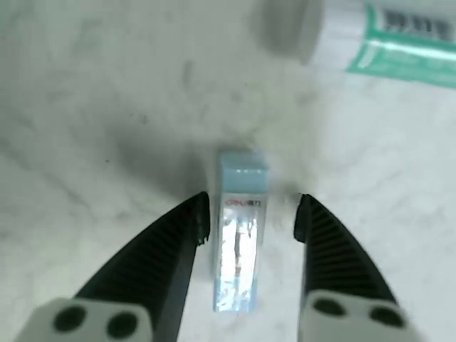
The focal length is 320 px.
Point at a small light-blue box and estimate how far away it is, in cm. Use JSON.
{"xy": [239, 229], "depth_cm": 12.3}
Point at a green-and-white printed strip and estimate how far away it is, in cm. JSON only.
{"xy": [410, 35], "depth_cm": 10.4}
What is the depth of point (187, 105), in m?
0.116
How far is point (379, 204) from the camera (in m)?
0.141
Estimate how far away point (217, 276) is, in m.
0.127
